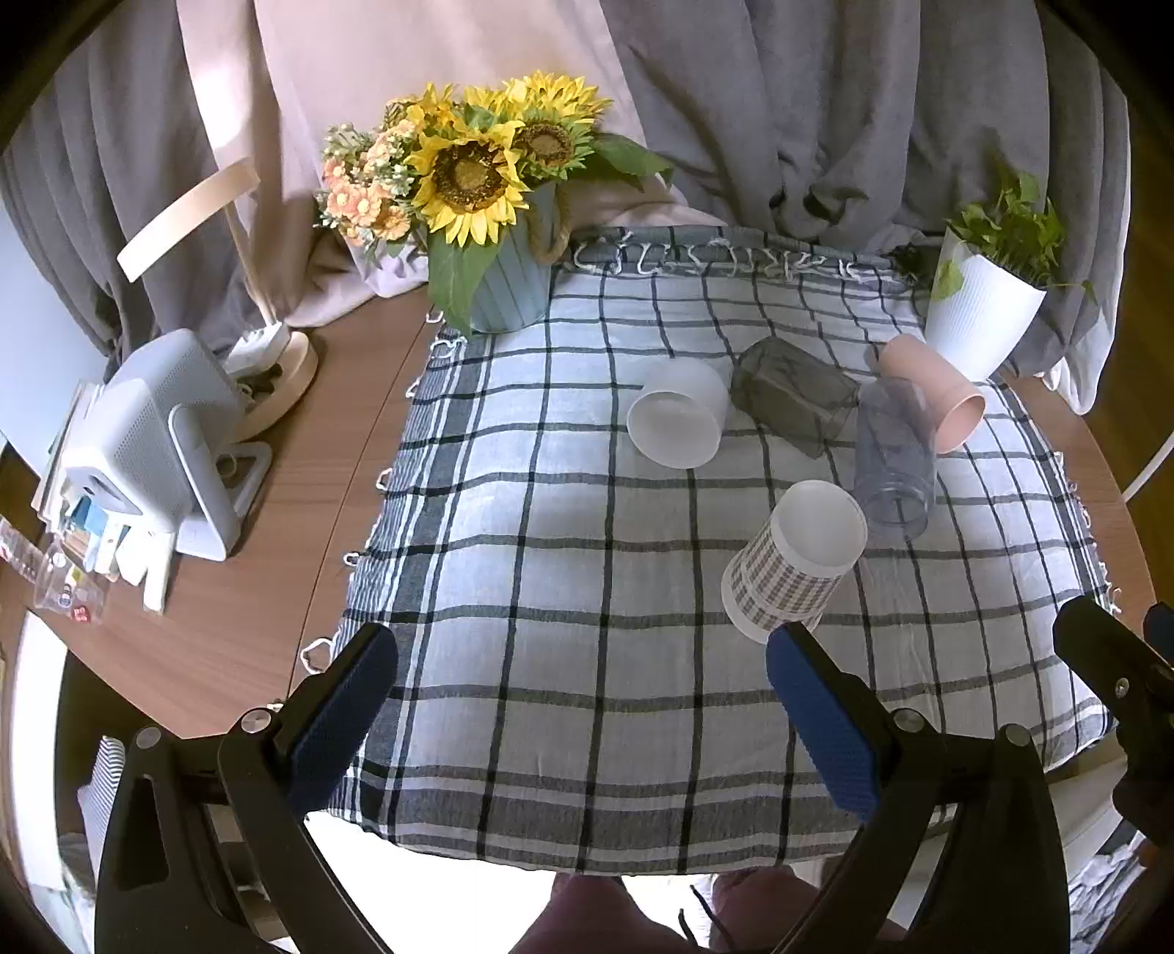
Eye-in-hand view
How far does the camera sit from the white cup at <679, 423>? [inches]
Depth: 12 in.
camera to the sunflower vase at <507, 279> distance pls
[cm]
Approximately 41 cm.
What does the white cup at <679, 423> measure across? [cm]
Around 7 cm across.
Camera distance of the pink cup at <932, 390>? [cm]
Approximately 30 cm.
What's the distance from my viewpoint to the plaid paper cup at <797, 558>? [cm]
It's about 20 cm away.
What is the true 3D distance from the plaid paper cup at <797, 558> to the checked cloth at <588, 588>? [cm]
It comes to 14 cm.
